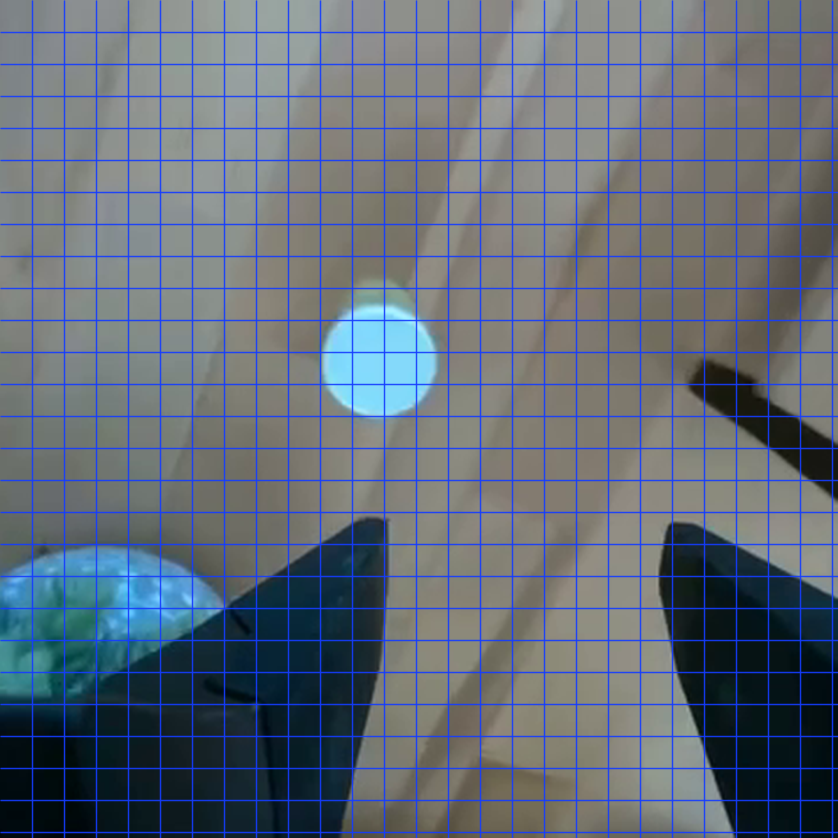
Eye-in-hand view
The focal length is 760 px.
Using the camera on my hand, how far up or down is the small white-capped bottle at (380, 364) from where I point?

Jog 0.8 cm up.

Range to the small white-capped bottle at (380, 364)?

The small white-capped bottle at (380, 364) sits about 17.7 cm away.

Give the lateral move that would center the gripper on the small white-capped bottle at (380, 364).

My estimate is 2.9 cm left.

